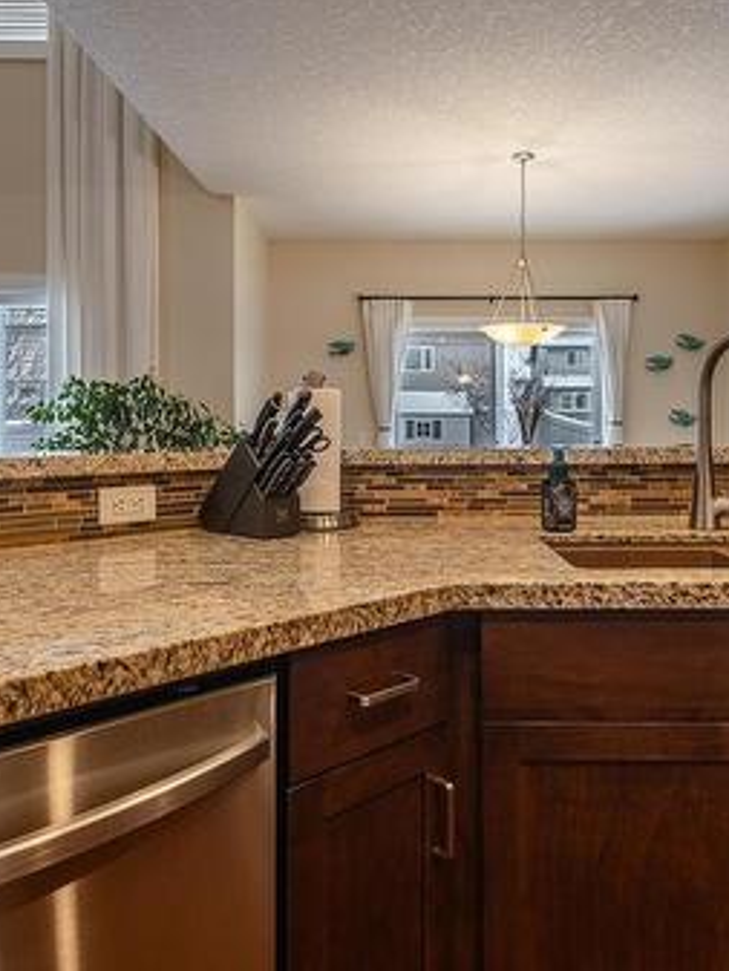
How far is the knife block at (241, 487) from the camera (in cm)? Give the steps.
Endpoints: (199, 512), (299, 512)
Actual span ≈ 19.6 cm
Span in pixels = 299 - 199 = 100 px
Focal length ≈ 860 px
Distance from the camera = focal length × actual span / span in pixels = 860 × 19.6 / 100 = 168.6 cm
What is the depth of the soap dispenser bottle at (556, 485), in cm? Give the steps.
Endpoints: (559, 447), (559, 533)
Actual span ≈ 17.0 cm
Span in pixels = 533 - 447 = 86 px
Distance from the camera = focal length × actual span / span in pixels = 860 × 17.0 / 86 = 170.0 cm
